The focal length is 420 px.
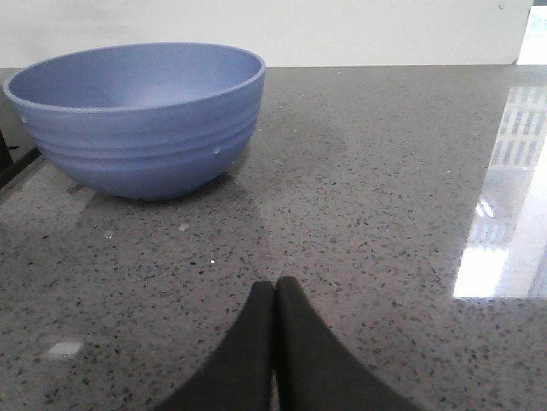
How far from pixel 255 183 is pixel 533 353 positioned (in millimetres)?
178

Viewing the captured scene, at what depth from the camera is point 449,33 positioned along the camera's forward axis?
1.727 ft

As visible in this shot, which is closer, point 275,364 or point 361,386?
point 361,386

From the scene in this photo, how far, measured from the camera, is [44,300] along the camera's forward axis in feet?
0.632

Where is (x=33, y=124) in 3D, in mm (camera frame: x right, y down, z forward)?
(-122, -36, 212)

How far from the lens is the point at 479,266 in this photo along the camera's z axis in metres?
0.209

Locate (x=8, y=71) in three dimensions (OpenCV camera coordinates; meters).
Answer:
(-0.345, -0.160, 0.541)

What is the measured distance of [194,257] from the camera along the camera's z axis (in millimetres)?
217

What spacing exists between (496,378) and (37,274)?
207 millimetres

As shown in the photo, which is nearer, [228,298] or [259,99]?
[228,298]

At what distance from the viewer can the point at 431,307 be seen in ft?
0.610

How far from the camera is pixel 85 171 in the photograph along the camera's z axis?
222 millimetres

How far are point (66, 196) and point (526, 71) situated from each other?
0.516m

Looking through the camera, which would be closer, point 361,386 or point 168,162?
point 361,386

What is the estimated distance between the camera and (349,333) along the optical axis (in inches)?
6.84

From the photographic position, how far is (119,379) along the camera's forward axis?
15.7 cm

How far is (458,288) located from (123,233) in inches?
6.93

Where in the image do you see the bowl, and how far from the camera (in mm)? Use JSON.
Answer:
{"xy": [141, 116], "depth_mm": 195}
